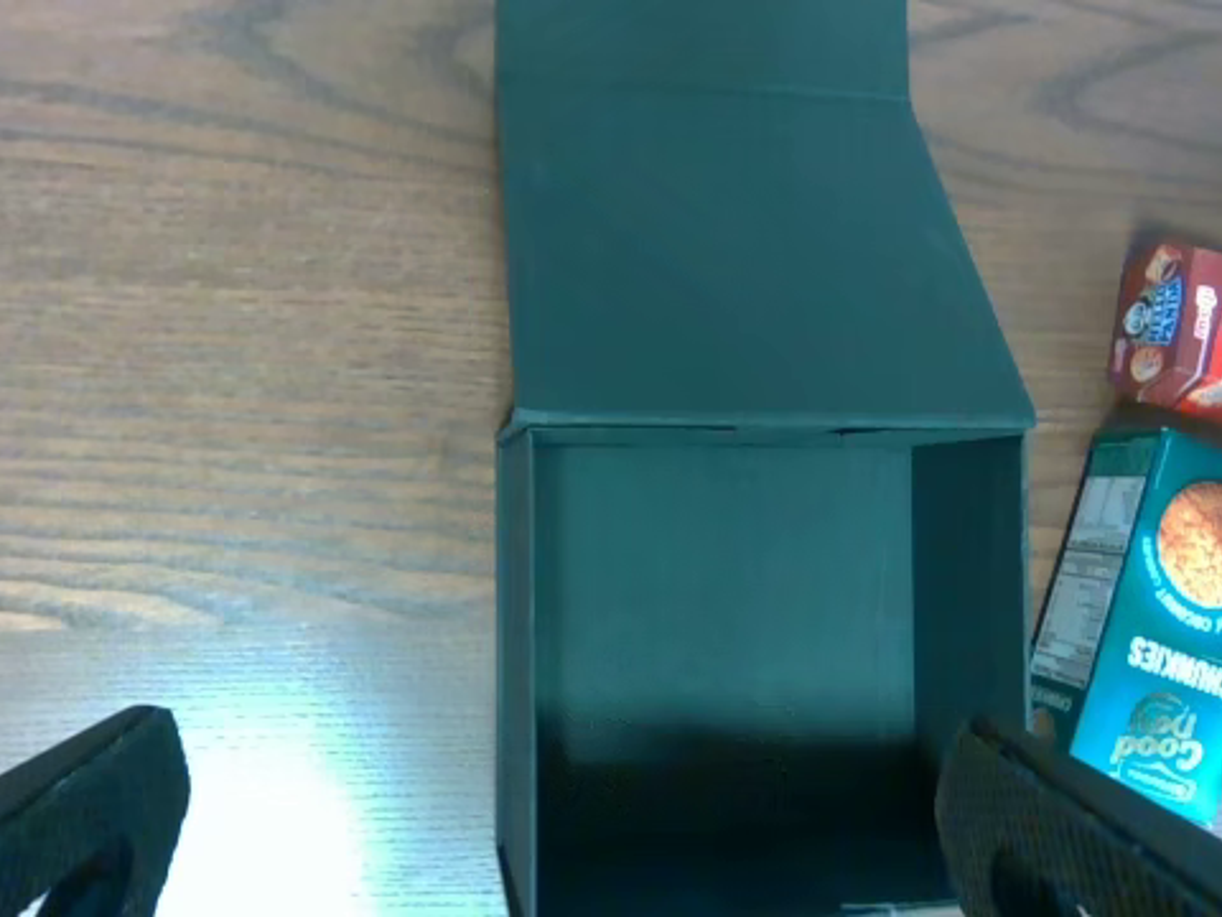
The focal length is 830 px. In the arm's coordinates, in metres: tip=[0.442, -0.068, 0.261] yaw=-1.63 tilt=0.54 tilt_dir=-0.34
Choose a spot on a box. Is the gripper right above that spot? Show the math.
Box: pixel (1187, 513)
Going straight down, the gripper lands at: (447, 575)
Offset right in the picture ≈ 0.326 m
Offset up in the picture ≈ 0.031 m
Picture right, in the arm's axes = (cos(yaw), sin(yaw)) = (cos(-1.63), sin(-1.63)) = (-0.059, -0.998)
Picture up, in the arm's axes = (-sin(yaw), cos(yaw)) = (0.998, -0.059)
Move = offset right × picture right + offset up × picture up = 0.326 × (-0.059, -0.998) + 0.031 × (0.998, -0.059) = (0.012, -0.327) m
Goal = tip + move = (0.442, -0.068) + (0.012, -0.327) = (0.454, -0.395) m
Distance to move = √(0.012² + (-0.327)²) = 0.327 m
Lined up (within 0.02 m)? 0.327 ≥ 0.02, so no
